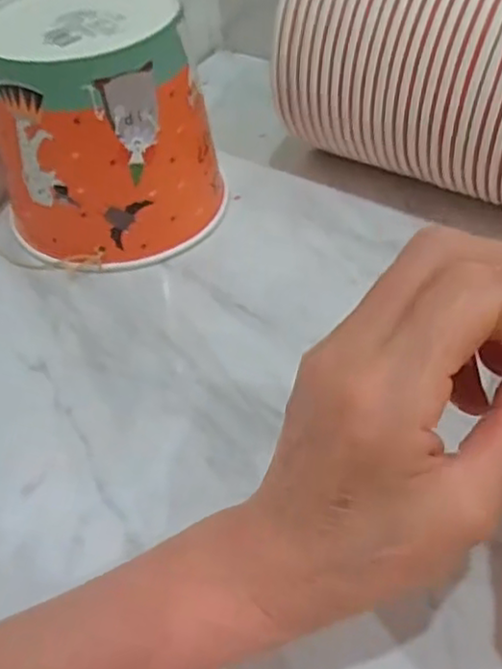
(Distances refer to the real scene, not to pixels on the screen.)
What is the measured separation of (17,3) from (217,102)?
21.3 cm

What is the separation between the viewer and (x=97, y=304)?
0.445 meters

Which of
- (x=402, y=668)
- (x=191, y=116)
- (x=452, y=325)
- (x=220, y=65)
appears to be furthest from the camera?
(x=220, y=65)

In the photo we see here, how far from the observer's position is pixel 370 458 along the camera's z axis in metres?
0.188

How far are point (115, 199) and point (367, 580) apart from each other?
0.308m

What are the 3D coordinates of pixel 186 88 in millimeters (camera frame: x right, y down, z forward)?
(-40, -152, 434)

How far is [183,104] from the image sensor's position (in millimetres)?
435

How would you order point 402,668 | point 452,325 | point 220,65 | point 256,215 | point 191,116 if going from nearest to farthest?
point 452,325 → point 402,668 → point 191,116 → point 256,215 → point 220,65

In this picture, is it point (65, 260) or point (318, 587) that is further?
point (65, 260)

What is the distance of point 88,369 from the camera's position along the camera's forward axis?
0.405m

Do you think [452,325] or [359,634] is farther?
[359,634]

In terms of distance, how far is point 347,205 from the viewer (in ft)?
1.630

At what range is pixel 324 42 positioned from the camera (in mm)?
474

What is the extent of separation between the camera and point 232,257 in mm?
470

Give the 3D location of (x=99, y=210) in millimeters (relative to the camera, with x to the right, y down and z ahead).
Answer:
(-97, -78, 440)

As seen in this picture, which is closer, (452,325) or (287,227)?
(452,325)

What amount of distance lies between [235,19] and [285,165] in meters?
0.211

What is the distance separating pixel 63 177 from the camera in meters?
0.427

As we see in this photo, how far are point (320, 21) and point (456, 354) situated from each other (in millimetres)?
350

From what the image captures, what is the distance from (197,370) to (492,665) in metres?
0.217

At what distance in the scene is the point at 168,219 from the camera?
0.459 meters

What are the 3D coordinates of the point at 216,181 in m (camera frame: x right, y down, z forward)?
(-0.024, -0.109, 0.495)

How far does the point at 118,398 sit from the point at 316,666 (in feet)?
0.595
